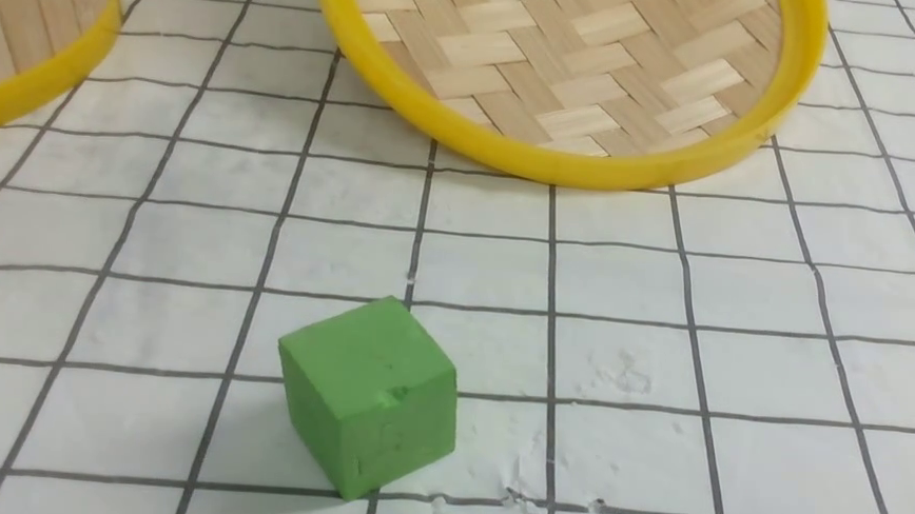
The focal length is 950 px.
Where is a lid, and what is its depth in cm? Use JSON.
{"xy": [580, 58], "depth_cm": 41.4}
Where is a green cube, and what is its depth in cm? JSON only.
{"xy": [369, 393], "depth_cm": 23.7}
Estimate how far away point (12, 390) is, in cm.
27.0
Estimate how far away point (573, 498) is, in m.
0.263
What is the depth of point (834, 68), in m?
0.464
